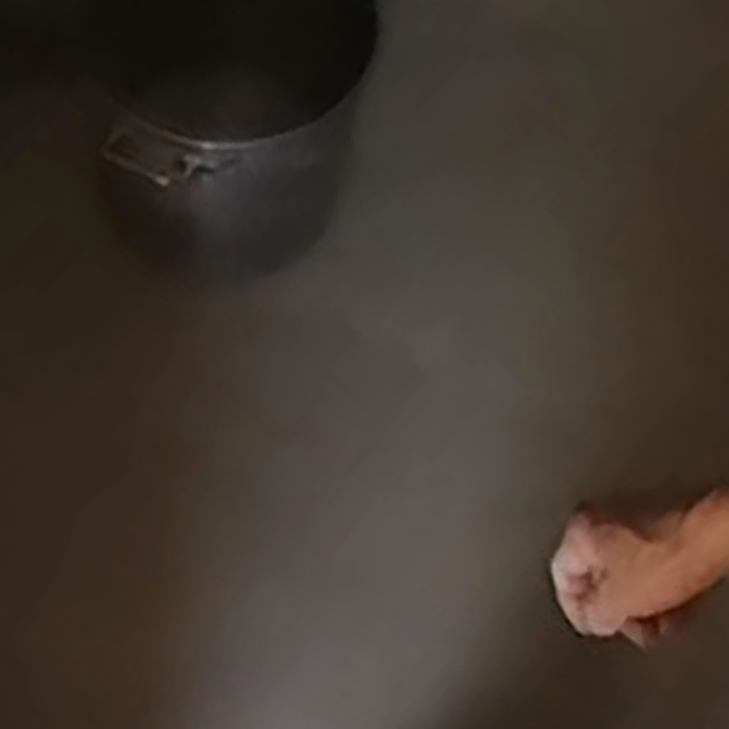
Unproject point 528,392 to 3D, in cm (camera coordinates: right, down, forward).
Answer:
(22.5, 3.7, 180.2)

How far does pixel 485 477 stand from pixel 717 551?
1054mm

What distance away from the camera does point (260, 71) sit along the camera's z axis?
1.595 meters

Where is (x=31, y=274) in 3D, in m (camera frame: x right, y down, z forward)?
(-0.415, -0.113, 1.526)

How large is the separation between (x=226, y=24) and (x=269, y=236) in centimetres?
27.2

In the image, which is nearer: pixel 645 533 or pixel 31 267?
pixel 645 533

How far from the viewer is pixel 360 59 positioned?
157.4 cm

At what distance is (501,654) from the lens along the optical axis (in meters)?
1.635

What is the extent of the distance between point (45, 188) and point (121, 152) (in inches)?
10.96

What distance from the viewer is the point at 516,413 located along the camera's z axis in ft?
5.832

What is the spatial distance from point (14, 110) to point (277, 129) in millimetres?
347

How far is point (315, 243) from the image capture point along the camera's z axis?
162.7cm

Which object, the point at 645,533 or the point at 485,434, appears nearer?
the point at 645,533

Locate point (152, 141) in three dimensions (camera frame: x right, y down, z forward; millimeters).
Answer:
(-223, -235, 1296)

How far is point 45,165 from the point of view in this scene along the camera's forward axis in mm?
1534

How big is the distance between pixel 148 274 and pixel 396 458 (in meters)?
0.405

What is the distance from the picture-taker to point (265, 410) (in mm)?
1598

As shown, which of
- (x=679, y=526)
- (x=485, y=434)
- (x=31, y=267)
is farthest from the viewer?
(x=485, y=434)

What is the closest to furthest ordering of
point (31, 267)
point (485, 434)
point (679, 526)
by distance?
point (679, 526) → point (31, 267) → point (485, 434)

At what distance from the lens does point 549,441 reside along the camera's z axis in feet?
5.877

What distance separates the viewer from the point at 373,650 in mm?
1567

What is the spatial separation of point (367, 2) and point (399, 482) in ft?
2.009
